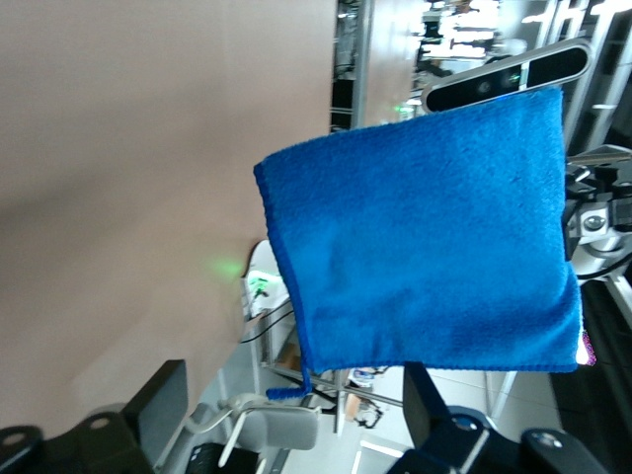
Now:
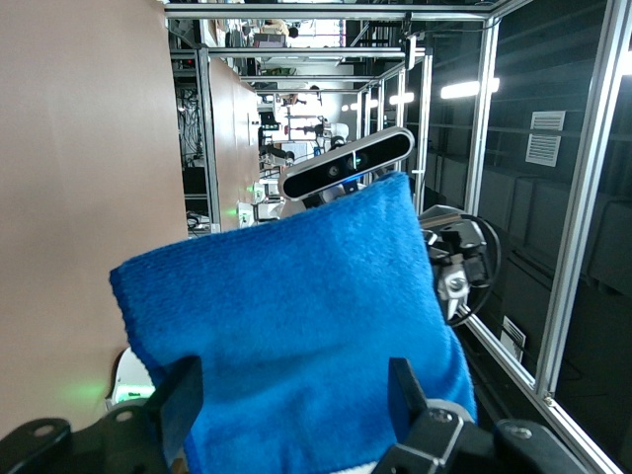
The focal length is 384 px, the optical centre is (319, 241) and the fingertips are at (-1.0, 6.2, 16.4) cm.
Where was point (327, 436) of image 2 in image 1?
[418, 335]
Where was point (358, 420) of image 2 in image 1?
[450, 328]
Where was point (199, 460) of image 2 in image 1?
[306, 329]
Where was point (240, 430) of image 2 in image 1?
[342, 313]
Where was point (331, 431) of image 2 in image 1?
[422, 331]
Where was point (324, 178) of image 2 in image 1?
[472, 94]
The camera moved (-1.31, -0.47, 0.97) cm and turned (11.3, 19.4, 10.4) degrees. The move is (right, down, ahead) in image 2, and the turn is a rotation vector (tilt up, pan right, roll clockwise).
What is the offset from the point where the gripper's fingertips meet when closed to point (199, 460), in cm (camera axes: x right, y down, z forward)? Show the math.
In image 1: (306, 329)
Lens distortion: small
Without the rotation = (306, 329) rotated by (-11.3, -19.4, -10.4) degrees = (190, 437)
Disparity in y = 437 − 460 = -23 px
Pixels from centre = 437 − 241 = 196 px
Depth = (focal length × move down − pixels from centre × move ahead) ÷ disparity = (384 × (-0.47) − 196 × 0.97) ÷ (-23) = (-180.48 − 190.12) ÷ (-23) = -370.6 ÷ (-23) = 16.1 cm
Right of the camera = (x − centre x) × depth ÷ focal length = (199 − 319) × 16.1 ÷ 384 = -5.0 cm
Down from the camera = (y − centre y) × depth ÷ focal length = (460 − 241) × 16.1 ÷ 384 = 9.2 cm
Offset = (right, down, depth) − fingertips = (-5.0, 9.2, 16.1) − (-1.0, 6.2, 16.4) = (-4.0, 3.0, -0.3) cm
Between the fingers? no
